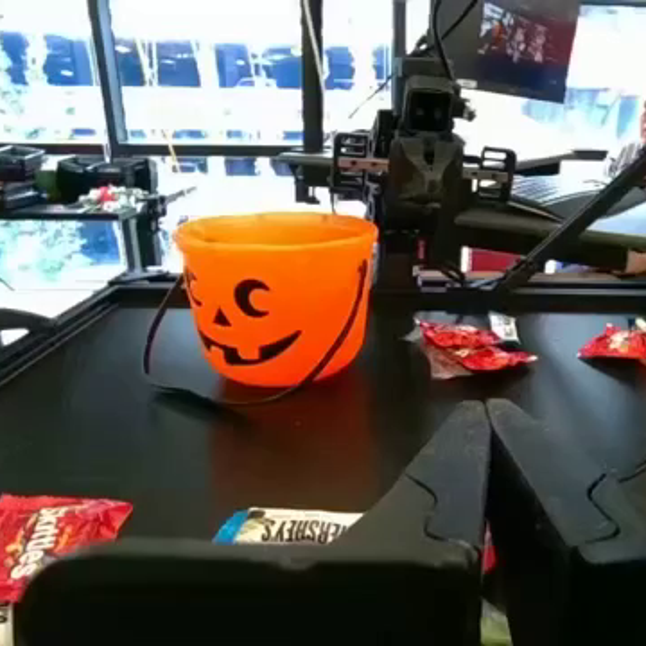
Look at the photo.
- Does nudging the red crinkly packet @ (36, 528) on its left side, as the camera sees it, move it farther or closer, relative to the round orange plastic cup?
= closer
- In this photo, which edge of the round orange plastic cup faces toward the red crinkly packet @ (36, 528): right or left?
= left
